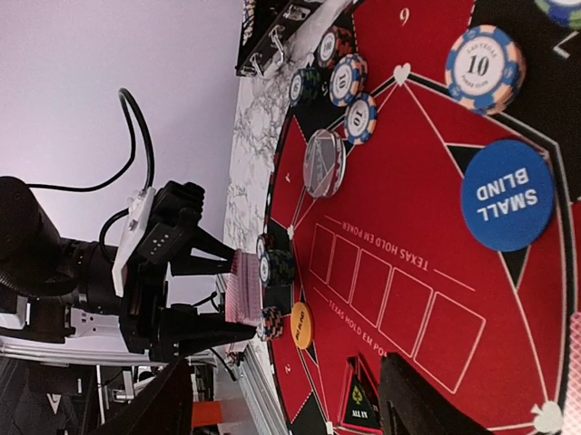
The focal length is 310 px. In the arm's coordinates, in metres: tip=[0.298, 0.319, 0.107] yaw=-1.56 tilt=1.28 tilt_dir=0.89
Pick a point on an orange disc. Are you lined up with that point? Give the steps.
Orange disc: at (301, 317)
Where the gripper would land if lowered straight down: (466, 333)
Offset right in the picture ≈ -0.188 m
Offset up in the picture ≈ -0.007 m, ignoring height (the point only appears above the landing spot because of the viewpoint)
Picture right, in the arm's axes = (cos(yaw), sin(yaw)) = (cos(-1.56), sin(-1.56)) = (0.011, -1.000)
Picture up, in the arm's axes = (-sin(yaw), cos(yaw)) = (1.000, 0.011)
Move = offset right × picture right + offset up × picture up = -0.188 × (0.011, -1.000) + (-0.007) × (1.000, 0.011) = (-0.009, 0.188) m
Target = tip + move = (0.298, 0.319) + (-0.009, 0.188) = (0.289, 0.507) m
Length of the move = √((-0.009)² + 0.188²) = 0.188 m
Lined up (within 0.02 m)? 0.188 ≥ 0.02, so no
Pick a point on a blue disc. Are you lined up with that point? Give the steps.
Blue disc: at (509, 186)
Where the gripper would land if lowered straight down: (466, 333)
Offset right in the picture ≈ 0.033 m
Offset up in the picture ≈ 0.065 m
Picture right, in the arm's axes = (cos(yaw), sin(yaw)) = (cos(-1.56), sin(-1.56)) = (0.011, -1.000)
Picture up, in the arm's axes = (-sin(yaw), cos(yaw)) = (1.000, 0.011)
Move = offset right × picture right + offset up × picture up = 0.033 × (0.011, -1.000) + 0.065 × (1.000, 0.011) = (0.065, -0.032) m
Target = tip + move = (0.298, 0.319) + (0.065, -0.032) = (0.363, 0.287) m
Length of the move = √(0.065² + (-0.032)²) = 0.072 m
Lined up (within 0.02 m)? 0.072 ≥ 0.02, so no
